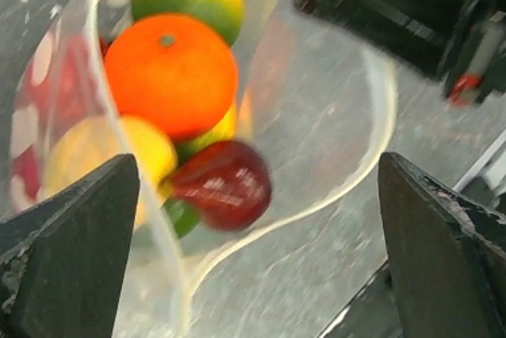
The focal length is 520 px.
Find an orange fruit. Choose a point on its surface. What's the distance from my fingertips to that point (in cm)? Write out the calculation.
Where the fingertips would meet: pixel (255, 163), depth ≈ 14.9 cm
Orange fruit: pixel (171, 70), depth ≈ 27.4 cm
Forward = object depth - fingertip depth = 27.4 - 14.9 = 12.5 cm
Right of the fingertips ≈ -4.6 cm
Down from the fingertips ≈ -3.2 cm
Distance = √(forward² + right² + down²) = √(12.5² + (-4.6)² + (-3.2)²) = 13.7 cm
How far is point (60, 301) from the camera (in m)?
0.09
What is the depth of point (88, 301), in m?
0.10
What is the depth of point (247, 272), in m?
0.43
